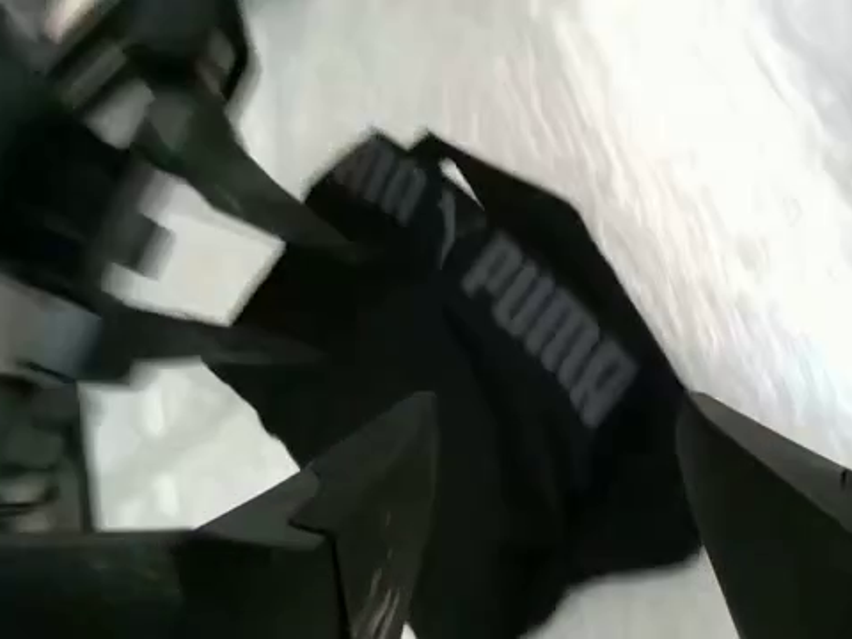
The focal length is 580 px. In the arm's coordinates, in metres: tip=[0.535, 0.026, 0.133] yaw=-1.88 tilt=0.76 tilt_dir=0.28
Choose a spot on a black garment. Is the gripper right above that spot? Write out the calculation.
Black garment: at (575, 409)
Spot straight below the gripper: (686, 447)
Gap right in the picture ≈ -0.038 m
Gap up in the picture ≈ 0.014 m
Picture right, in the arm's axes = (cos(yaw), sin(yaw)) = (cos(-1.88), sin(-1.88)) = (-0.304, -0.953)
Picture up, in the arm's axes = (-sin(yaw), cos(yaw)) = (0.953, -0.304)
Move = gap right × picture right + gap up × picture up = -0.038 × (-0.304, -0.953) + 0.014 × (0.953, -0.304) = (0.025, 0.032) m
Target = tip + move = (0.535, 0.026) + (0.025, 0.032) = (0.560, 0.058) m
Length of the move = √(0.025² + 0.032²) = 0.041 m
Lined up (within 0.02 m)? 0.041 ≥ 0.02, so no
